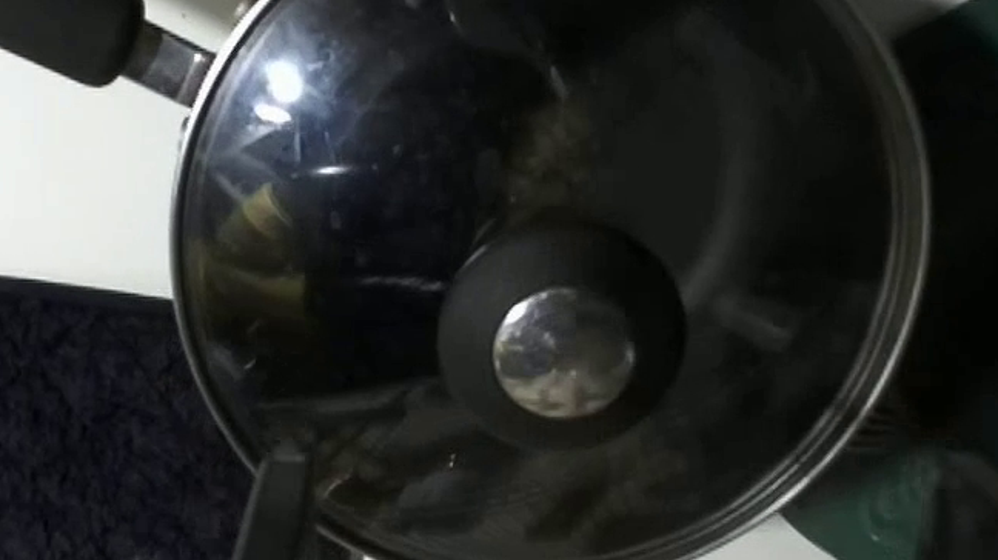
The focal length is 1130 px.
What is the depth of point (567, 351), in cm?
22.6
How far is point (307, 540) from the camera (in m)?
0.138
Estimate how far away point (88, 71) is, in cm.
27.0
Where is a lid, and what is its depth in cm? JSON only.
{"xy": [550, 243], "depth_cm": 22.8}
